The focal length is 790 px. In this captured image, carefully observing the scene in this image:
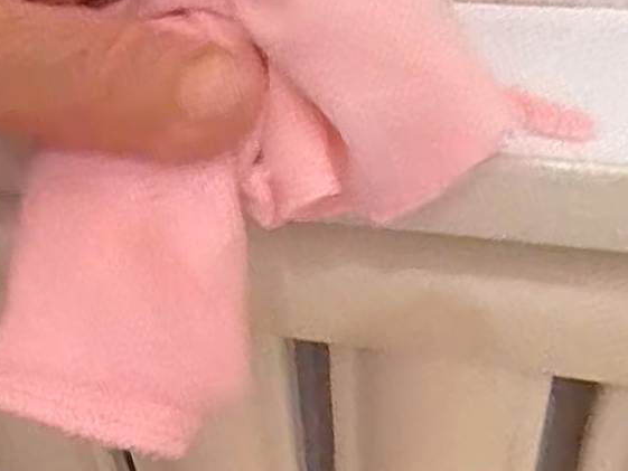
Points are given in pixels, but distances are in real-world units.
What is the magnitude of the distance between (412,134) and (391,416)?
14.6cm

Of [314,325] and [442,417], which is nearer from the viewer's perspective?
[314,325]

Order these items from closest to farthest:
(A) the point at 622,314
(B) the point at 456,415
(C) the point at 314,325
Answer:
(A) the point at 622,314 → (C) the point at 314,325 → (B) the point at 456,415

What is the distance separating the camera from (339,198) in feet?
0.48

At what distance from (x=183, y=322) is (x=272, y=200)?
0.094 ft

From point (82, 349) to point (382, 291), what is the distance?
0.09 m

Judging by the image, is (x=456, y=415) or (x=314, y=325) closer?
(x=314, y=325)

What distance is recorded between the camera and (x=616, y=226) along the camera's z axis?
0.492ft

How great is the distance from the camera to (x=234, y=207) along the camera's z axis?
0.497 ft

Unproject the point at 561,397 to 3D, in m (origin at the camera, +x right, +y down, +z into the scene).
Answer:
(0.079, 0.052, 0.255)

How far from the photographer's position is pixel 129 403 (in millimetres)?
146

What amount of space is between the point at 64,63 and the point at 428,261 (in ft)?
0.33

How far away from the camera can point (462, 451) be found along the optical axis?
267 mm

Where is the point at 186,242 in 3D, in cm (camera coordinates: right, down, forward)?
(-2.4, 0.1, 15.1)

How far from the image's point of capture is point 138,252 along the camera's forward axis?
0.495ft

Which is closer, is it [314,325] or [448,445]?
[314,325]

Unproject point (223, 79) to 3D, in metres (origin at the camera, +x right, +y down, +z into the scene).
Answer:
(-0.016, -0.027, 0.140)

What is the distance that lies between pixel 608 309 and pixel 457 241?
43mm

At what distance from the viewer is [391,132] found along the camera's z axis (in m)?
0.14

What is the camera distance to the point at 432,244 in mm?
192

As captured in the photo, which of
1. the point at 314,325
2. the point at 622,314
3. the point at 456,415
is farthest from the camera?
the point at 456,415

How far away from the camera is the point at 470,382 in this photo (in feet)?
0.77

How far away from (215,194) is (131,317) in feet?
0.09
